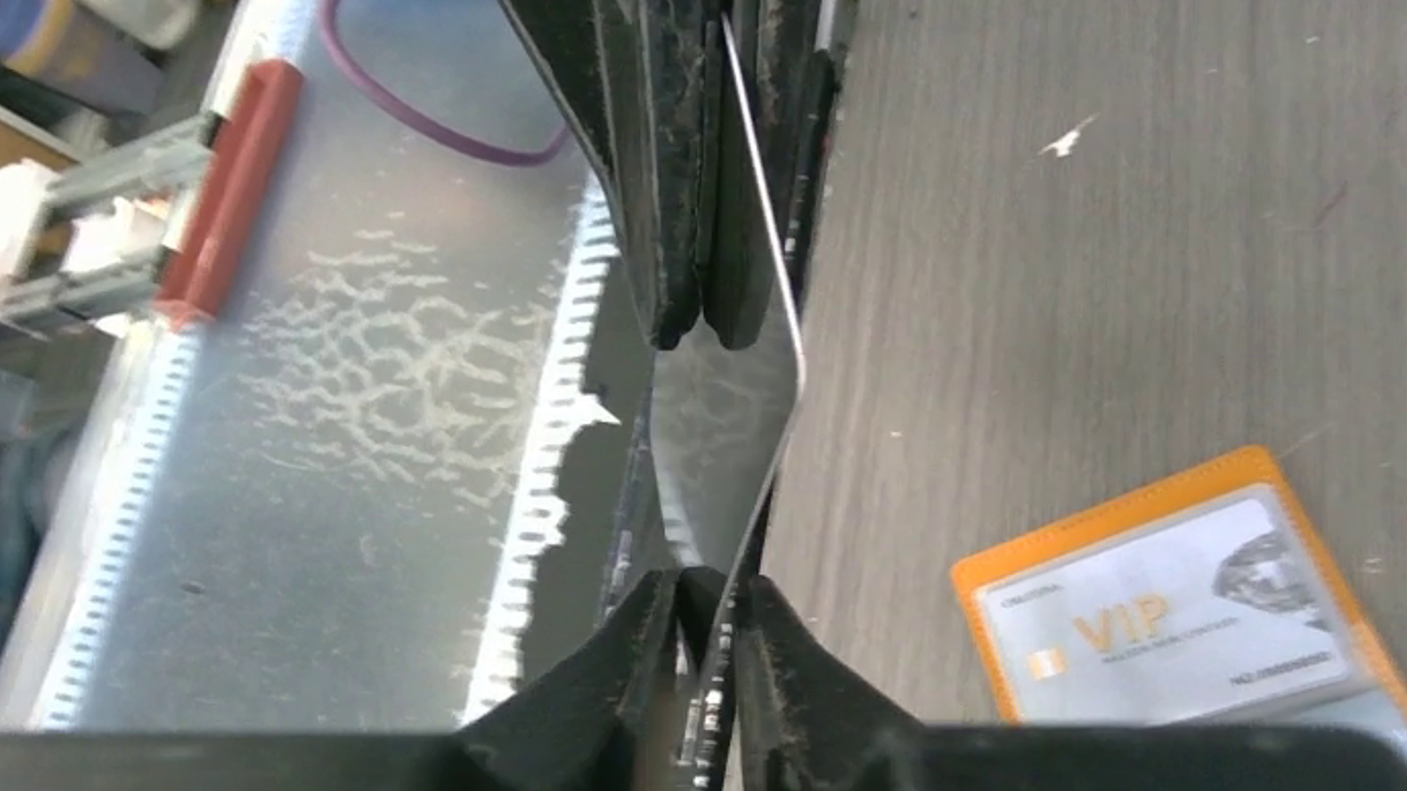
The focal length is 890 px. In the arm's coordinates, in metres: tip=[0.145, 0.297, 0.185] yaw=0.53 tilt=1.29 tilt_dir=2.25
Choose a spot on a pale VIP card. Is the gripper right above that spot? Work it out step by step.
Pale VIP card: pixel (1171, 624)
Spot straight below the gripper: (951, 715)
Gap right in the image ≈ 0.071 m
Gap up in the image ≈ 0.020 m
Image right, in the arm's axes = (cos(yaw), sin(yaw)) = (cos(0.53), sin(0.53)) = (0.863, 0.506)
Image up, in the arm's axes = (-sin(yaw), cos(yaw)) = (-0.506, 0.863)
Move = gap right · image right + gap up · image up = 0.071 · (0.863, 0.506) + 0.020 · (-0.506, 0.863) = (0.051, 0.053) m
Target = tip + move = (0.145, 0.297) + (0.051, 0.053) = (0.196, 0.350) m
Length of the move = √(0.051² + 0.053²) = 0.074 m
Lined up (within 0.02 m)? 0.074 ≥ 0.02, so no
